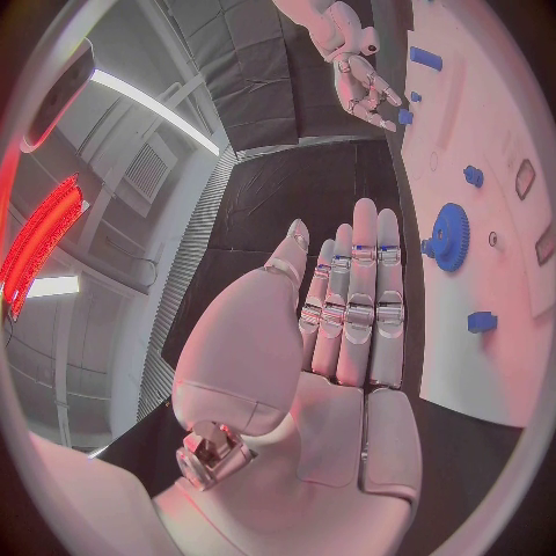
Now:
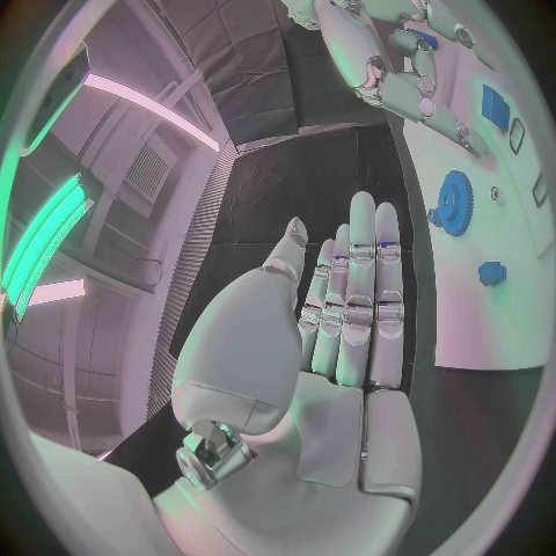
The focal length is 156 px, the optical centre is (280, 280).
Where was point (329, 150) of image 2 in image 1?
[328, 162]
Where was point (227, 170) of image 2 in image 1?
[226, 176]
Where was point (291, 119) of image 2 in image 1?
[291, 129]
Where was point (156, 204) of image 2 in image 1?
[154, 204]
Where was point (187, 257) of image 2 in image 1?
[182, 260]
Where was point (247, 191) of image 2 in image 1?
[244, 199]
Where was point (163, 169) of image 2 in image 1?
[163, 170]
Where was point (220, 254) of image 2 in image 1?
[215, 260]
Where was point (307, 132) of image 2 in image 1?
[306, 143]
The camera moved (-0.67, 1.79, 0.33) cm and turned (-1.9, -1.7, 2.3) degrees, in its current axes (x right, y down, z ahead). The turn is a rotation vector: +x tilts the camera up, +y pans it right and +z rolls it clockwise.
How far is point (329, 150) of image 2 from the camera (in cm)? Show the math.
In image 1: (328, 162)
Lens distortion: too large to triangulate
Depth by eye ≈ 90.1 cm
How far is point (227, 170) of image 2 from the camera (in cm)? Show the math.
In image 1: (226, 176)
Lens distortion: too large to triangulate
Depth by eye ≈ 148.6 cm
